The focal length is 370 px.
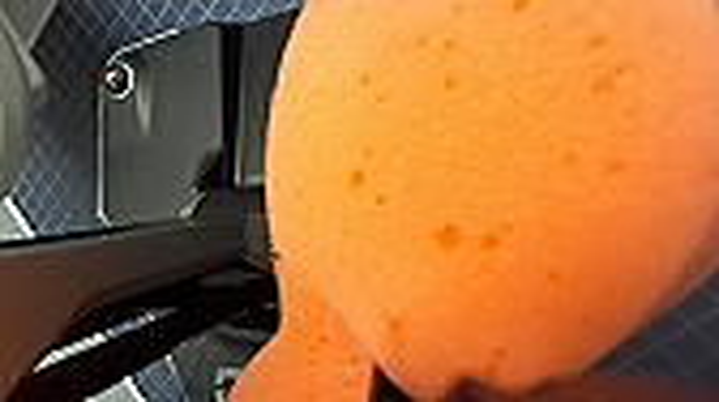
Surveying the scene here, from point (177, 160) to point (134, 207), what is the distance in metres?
0.10

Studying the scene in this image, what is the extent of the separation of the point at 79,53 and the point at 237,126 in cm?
77.6

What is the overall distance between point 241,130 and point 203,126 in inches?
1.99

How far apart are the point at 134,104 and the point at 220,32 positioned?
17.1cm

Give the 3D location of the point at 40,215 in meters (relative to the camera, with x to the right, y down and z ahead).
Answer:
(-0.898, 0.034, 1.080)

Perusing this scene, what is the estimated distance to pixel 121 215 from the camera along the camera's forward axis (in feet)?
1.82

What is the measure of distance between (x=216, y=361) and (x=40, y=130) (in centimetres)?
98.9

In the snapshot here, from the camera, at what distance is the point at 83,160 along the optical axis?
3.290 feet

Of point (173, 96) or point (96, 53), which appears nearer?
point (173, 96)

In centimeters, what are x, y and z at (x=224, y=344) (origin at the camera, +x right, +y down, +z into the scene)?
(-15.5, 17.4, 46.4)

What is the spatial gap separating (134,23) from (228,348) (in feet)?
2.79

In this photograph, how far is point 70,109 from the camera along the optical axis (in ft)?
3.29

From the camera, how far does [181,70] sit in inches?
20.57

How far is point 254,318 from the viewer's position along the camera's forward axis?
0.44m

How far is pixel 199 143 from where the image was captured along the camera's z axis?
508 mm

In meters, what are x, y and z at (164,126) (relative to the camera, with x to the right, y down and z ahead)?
(-0.263, -0.112, 0.531)

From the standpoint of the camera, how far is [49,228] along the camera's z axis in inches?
41.96

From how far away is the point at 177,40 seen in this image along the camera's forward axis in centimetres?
52.5

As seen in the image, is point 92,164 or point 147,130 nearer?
point 147,130

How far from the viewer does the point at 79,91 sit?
0.99 m
